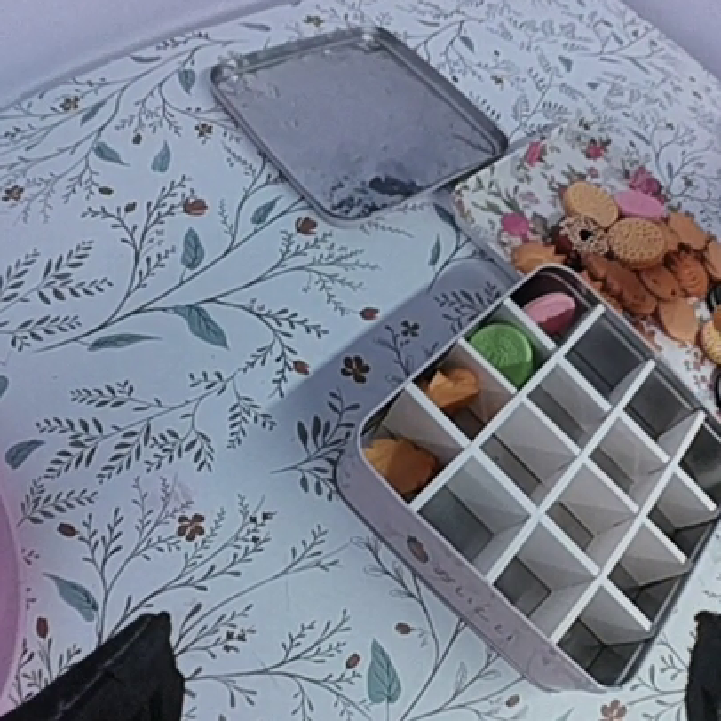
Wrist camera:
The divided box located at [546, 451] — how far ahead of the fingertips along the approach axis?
about 20.3 cm

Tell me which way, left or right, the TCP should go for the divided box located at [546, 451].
right

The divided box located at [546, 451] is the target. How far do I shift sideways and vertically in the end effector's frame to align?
right: 6.1 cm, then down: 9.9 cm

